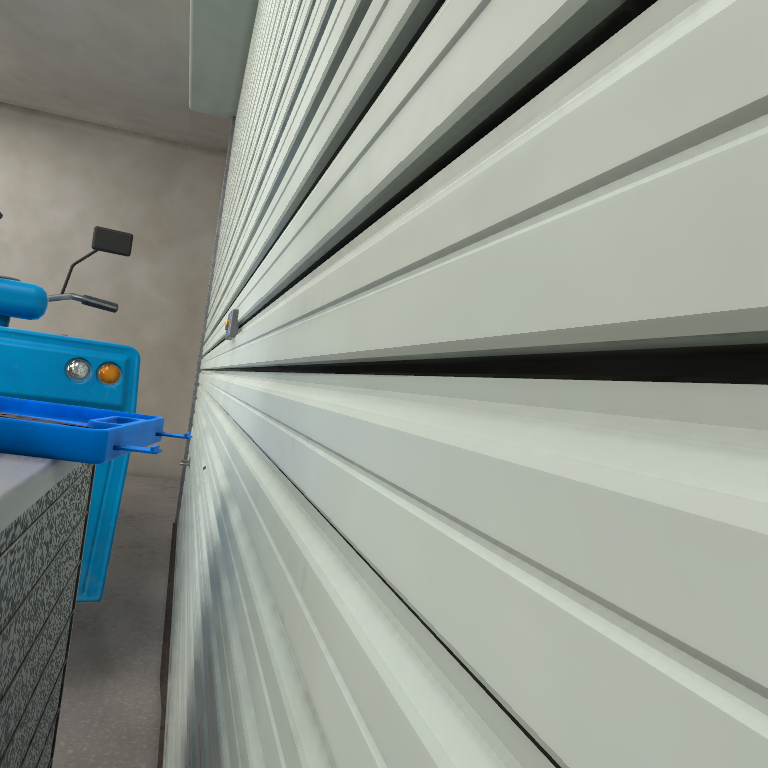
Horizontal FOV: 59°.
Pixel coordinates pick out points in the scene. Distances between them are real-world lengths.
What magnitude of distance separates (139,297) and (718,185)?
587.7 centimetres

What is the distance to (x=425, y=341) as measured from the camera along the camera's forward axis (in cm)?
23.0

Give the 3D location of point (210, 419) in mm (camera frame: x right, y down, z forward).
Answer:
(-450, 92, 1752)

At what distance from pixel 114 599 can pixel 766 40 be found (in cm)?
292.1

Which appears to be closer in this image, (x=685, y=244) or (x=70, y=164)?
(x=685, y=244)

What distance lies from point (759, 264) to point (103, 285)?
19.438ft

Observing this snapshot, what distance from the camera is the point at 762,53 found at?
0.102 metres

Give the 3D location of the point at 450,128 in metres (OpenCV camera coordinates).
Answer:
(0.024, -0.092, 0.243)

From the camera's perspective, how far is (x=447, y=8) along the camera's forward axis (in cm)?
25.8

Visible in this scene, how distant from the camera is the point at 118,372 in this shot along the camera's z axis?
2.043m

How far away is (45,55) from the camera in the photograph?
4321 millimetres

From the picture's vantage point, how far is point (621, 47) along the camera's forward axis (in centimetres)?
15.5

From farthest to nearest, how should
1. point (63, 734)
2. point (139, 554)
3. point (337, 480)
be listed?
point (139, 554) → point (63, 734) → point (337, 480)

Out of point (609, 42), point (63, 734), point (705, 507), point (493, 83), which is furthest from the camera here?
point (63, 734)

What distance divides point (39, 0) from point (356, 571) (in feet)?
14.404

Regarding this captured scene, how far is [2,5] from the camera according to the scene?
3.759 metres

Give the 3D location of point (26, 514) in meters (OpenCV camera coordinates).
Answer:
(-0.334, 0.122, 0.632)

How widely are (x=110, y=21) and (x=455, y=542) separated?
442.1 cm

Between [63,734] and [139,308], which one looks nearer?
[63,734]

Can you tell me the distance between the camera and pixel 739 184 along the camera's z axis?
10.3cm

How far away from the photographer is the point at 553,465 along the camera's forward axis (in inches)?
5.63

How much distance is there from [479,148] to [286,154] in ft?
1.987

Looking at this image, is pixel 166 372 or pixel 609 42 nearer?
pixel 609 42
